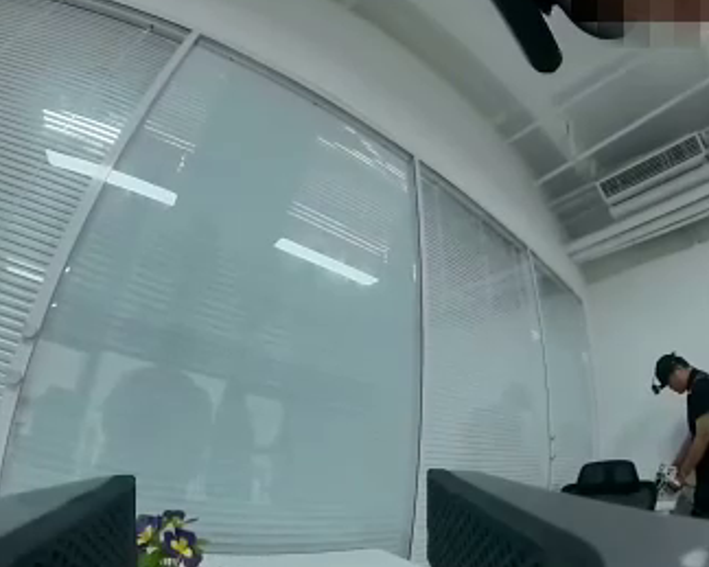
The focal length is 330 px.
| the spot at pixel 5,454 depth | 34cm. |
| distance the spot at pixel 316,27 to the spot at pixel 237,447 | 191cm. |
| the spot at pixel 276,294 camera range | 85cm. |
| direct distance the spot at pixel 408,382–the spot at pixel 173,495 | 76cm. |
| depth order the spot at pixel 591,261 vs the spot at pixel 173,495 - farther | The spot at pixel 591,261. |
| the spot at pixel 237,447 depth from viewpoint | 65cm. |
| distance camera to the spot at pixel 316,27 | 151cm. |
